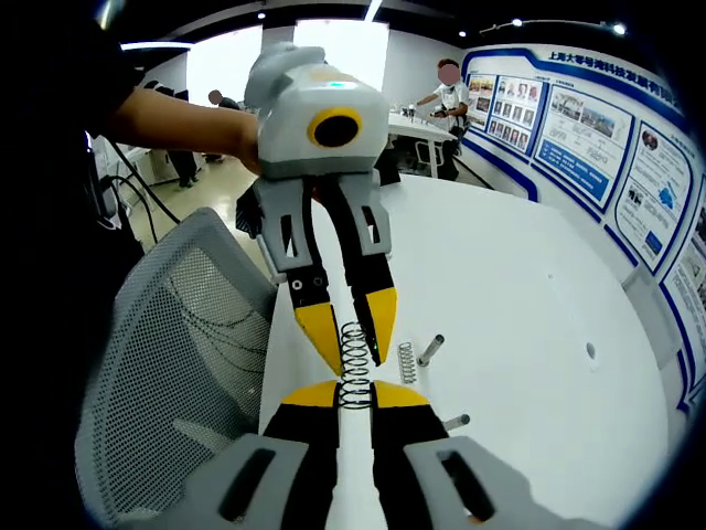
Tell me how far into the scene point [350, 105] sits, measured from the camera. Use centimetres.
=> 8.9 cm.
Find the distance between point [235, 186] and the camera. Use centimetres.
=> 234.7 cm.
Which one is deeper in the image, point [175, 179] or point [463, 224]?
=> Point [175, 179].
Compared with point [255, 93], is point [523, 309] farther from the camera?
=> Yes.
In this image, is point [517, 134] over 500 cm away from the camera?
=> No.
